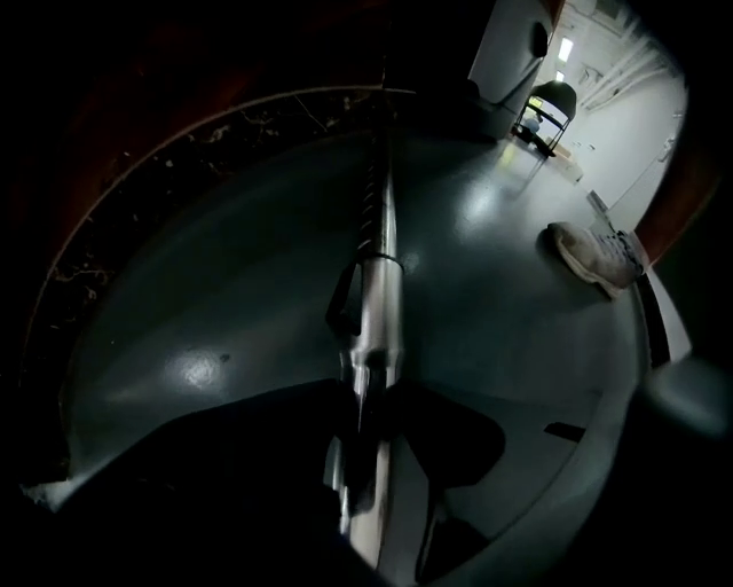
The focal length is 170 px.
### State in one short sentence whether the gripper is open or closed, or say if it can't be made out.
It's too dark to tell for sure whether the gripper is open or closed.

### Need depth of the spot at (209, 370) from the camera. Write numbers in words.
Four inches

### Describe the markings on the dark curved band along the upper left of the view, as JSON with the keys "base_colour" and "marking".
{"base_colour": "black", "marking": "pale, irregular specks and vein-like lines"}

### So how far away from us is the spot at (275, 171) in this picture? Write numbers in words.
Seven inches

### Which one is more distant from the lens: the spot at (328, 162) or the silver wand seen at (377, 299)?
The spot at (328, 162)

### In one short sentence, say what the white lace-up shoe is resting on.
The shoe is on the smooth grey-green floor.

